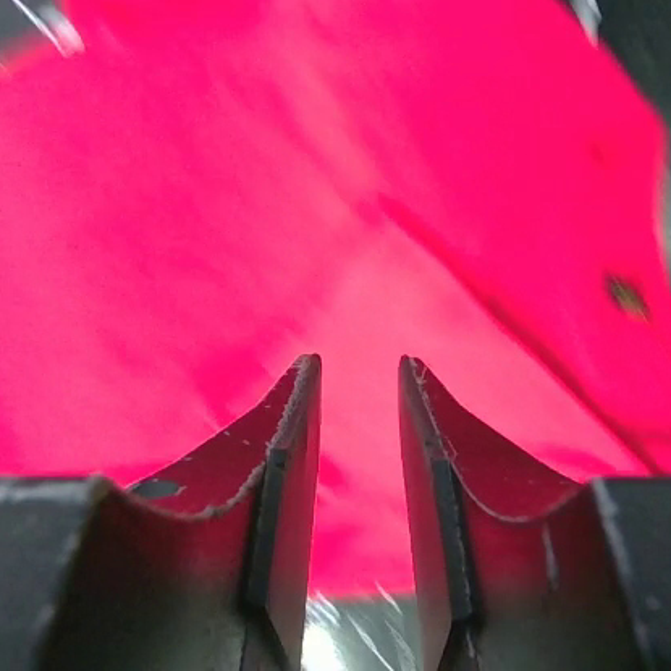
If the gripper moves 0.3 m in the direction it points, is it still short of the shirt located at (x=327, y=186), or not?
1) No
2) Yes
1
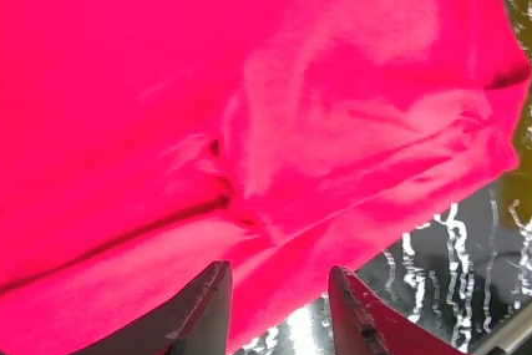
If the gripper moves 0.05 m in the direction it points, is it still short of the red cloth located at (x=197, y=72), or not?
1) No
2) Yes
2
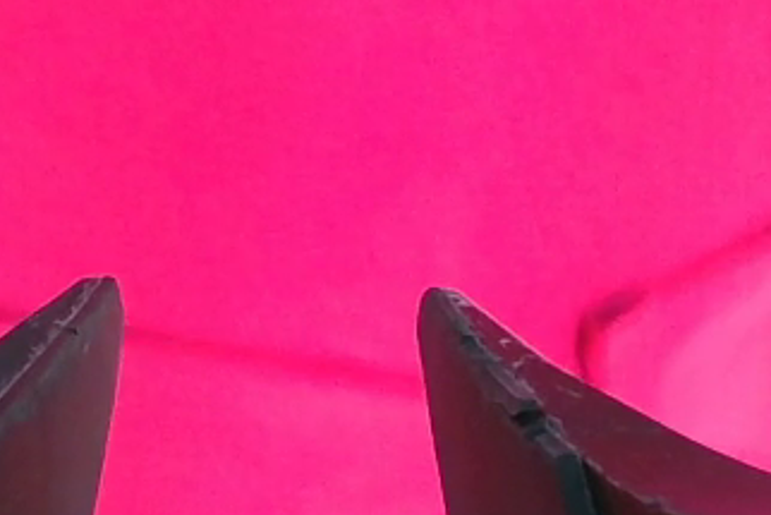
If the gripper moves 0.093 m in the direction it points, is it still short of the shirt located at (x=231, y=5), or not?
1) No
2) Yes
2
